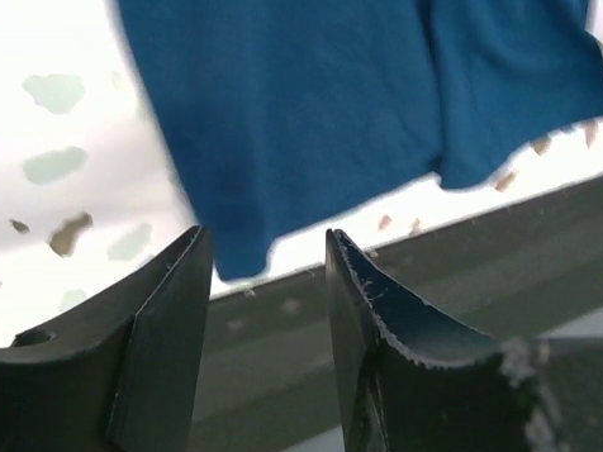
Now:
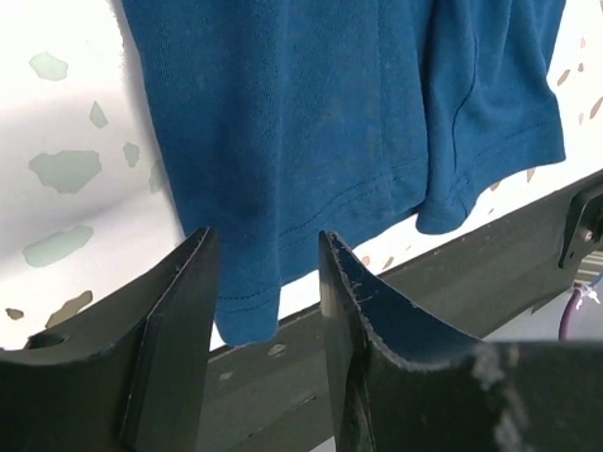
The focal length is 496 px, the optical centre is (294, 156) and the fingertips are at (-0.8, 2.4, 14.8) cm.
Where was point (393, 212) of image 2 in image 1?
[405, 162]
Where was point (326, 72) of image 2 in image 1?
[305, 5]
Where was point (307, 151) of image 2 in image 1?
[295, 86]
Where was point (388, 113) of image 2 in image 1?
[384, 54]
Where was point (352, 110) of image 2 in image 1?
[341, 49]
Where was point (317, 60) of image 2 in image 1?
out of view
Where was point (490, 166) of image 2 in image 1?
[523, 119]
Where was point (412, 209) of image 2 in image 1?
[429, 163]
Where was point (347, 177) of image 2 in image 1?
[346, 122]
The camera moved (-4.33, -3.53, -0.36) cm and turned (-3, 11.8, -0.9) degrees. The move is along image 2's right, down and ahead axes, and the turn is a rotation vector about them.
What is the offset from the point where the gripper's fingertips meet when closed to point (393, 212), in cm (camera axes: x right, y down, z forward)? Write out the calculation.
Same point in image 1: (405, 162)
Lens distortion: small
With the camera's turn undone = (405, 162) rotated by (3, -11.8, 0.9) degrees = (301, 137)
Shift in x = 301 - 393 = -92 px
Pixels from centre = 301 - 294 = 7 px
Depth = (focal length * move right - pixels from centre * move ahead) / shift = (496 * (-4.33) - 7 * (-0.36)) / (-92) = (-2147.68 - (-2.52)) / (-92) = -2145.16 / (-92) = 23.3 cm
Right of the camera = (x - centre x) * depth / focal length = (393 - 294) * 23.3 / 496 = 4.7 cm
Down from the camera = (y - centre y) * depth / focal length = (212 - 156) * 23.3 / 496 = 2.6 cm
From the fingertips = (right, down, depth) - fingertips = (4.7, 2.6, 23.3) - (-0.8, 2.4, 14.8) = (5.5, 0.2, 8.5) cm
Is that point where the fingertips would close? no
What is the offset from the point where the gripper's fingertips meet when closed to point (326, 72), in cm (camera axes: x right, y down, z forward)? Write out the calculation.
Same point in image 1: (305, 5)
Lens distortion: small
With the camera's turn undone = (305, 5) rotated by (3, -11.8, 0.9) degrees = (204, -27)
Shift in x = 204 - 326 = -122 px
Pixels from centre = 204 - 294 = -90 px
Depth = (focal length * move right - pixels from centre * move ahead) / shift = (496 * (-4.33) - (-90) * (-0.36)) / (-122) = (-2147.68 - 32.4) / (-122) = -2180.08 / (-122) = 17.9 cm
Right of the camera = (x - centre x) * depth / focal length = (326 - 294) * 17.9 / 496 = 1.2 cm
Down from the camera = (y - centre y) * depth / focal length = (72 - 156) * 17.9 / 496 = -3.0 cm
From the fingertips = (right, down, depth) - fingertips = (1.2, -3.0, 17.9) - (-0.8, 2.4, 14.8) = (2.0, -5.4, 3.1) cm
Is that point where the fingertips would close? no
